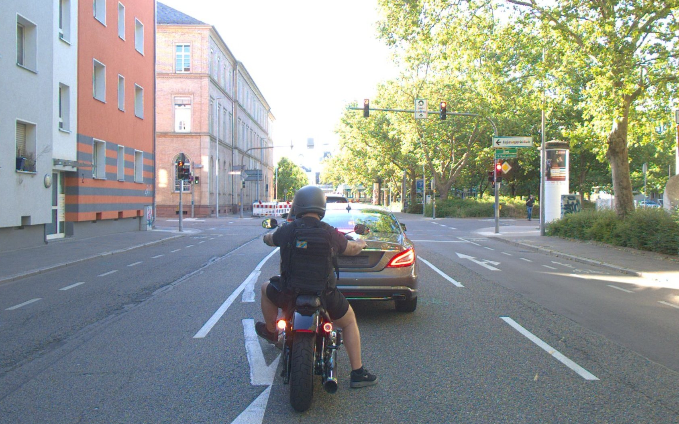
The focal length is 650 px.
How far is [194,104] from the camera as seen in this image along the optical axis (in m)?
48.0

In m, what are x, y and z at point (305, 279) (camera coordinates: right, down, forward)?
(-0.25, 0.48, 4.84)

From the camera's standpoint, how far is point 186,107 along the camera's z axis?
53942mm

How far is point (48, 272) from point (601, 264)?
13.2m

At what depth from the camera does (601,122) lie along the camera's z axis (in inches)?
859

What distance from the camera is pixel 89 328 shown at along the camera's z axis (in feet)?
25.9

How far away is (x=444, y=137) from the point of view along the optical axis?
51894mm

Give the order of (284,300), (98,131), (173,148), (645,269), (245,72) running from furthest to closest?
(245,72), (173,148), (98,131), (645,269), (284,300)

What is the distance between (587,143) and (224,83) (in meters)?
39.1

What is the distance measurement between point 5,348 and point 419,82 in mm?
49091

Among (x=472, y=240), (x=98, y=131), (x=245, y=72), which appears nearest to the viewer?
(x=98, y=131)

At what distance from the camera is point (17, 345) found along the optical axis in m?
7.04

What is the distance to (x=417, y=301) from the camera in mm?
8728

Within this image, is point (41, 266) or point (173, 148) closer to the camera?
point (41, 266)

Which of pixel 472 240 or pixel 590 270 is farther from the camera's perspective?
pixel 472 240

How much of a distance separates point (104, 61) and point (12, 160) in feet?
26.5

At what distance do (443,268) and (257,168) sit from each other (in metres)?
64.3

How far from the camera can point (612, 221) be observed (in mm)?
20769

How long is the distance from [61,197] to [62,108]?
2797mm

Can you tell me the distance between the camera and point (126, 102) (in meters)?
26.9

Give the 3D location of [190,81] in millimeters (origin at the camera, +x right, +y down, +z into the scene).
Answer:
(-11067, -9252, 47953)

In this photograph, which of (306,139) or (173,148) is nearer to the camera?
(173,148)

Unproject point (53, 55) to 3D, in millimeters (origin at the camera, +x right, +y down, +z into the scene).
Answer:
(-8716, -4549, 19656)
